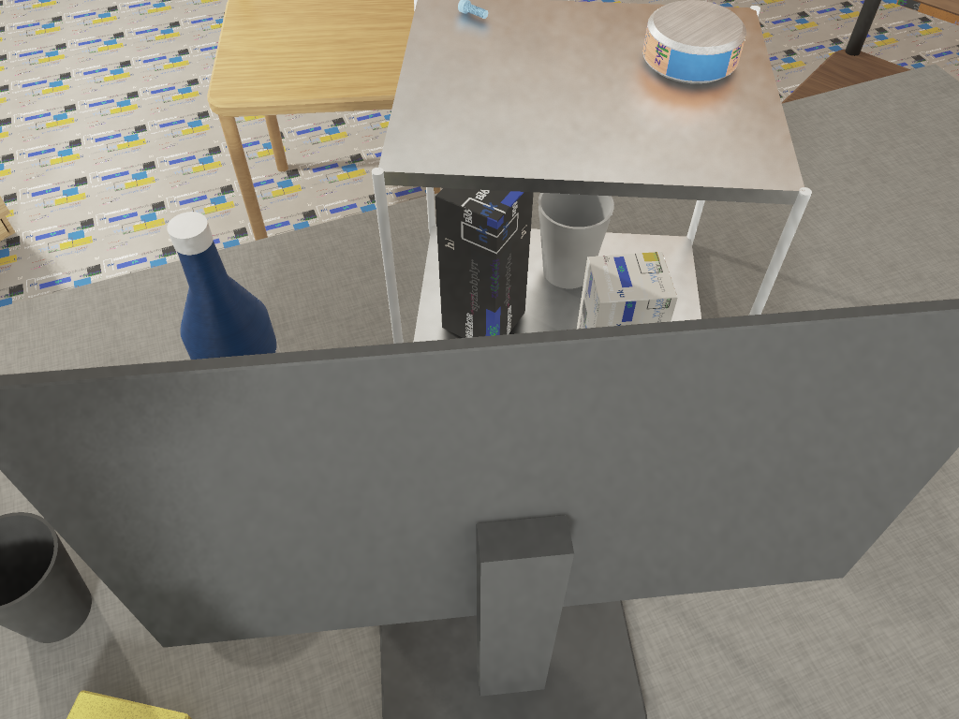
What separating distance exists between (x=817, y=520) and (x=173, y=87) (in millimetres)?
2251

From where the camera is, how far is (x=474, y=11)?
76.3 cm

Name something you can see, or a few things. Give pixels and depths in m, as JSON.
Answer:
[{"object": "bolt", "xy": [471, 8], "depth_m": 0.764}]

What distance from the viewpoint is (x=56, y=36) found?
2.457 meters

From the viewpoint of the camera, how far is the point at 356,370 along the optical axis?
355mm

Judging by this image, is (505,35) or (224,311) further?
(505,35)

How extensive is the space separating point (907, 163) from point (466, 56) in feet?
2.411

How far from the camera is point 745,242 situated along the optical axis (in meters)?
1.034

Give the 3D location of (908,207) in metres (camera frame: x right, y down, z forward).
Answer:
(0.574, -0.204, 1.075)

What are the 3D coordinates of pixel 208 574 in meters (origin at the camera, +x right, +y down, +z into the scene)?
(-0.169, 0.134, 0.501)

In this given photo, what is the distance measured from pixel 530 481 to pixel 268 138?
1.914 metres

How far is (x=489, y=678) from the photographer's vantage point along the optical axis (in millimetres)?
642

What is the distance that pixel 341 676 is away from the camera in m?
0.698

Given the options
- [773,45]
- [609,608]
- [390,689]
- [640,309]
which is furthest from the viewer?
[773,45]

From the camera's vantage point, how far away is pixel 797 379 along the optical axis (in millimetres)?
398

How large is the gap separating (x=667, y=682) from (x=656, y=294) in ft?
1.170

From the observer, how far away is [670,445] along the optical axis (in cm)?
43.5

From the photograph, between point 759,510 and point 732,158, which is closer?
point 759,510
